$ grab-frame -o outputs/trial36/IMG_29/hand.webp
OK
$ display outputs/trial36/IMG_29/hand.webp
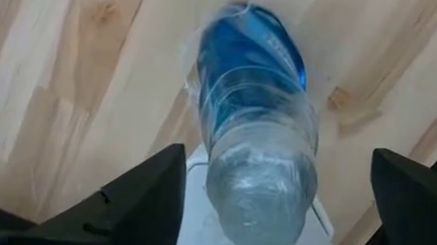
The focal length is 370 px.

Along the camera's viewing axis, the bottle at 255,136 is 10.0cm out.
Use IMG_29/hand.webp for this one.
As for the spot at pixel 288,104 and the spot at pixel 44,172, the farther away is the spot at pixel 44,172.
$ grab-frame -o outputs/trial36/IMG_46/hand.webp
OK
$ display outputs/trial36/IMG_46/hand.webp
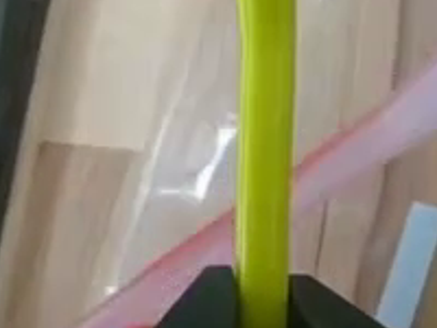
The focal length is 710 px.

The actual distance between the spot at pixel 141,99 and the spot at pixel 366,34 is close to 9.0cm.
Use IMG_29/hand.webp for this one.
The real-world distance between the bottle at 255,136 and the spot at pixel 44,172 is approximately 25.9cm.
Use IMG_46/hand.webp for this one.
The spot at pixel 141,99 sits 27.4cm from the camera.
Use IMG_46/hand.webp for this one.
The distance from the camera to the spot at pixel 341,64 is 23.4cm.
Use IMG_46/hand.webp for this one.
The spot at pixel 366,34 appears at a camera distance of 23.3cm.
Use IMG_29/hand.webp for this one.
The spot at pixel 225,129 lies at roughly 10.9cm from the camera.
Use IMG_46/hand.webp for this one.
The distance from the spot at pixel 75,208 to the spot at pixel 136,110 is 4.6cm.
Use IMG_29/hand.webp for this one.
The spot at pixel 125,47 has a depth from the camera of 26.3cm.
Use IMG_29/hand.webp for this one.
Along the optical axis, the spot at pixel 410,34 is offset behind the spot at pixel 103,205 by 18.0cm.
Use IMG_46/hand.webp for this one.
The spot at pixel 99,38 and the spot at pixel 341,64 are 10.9cm apart.
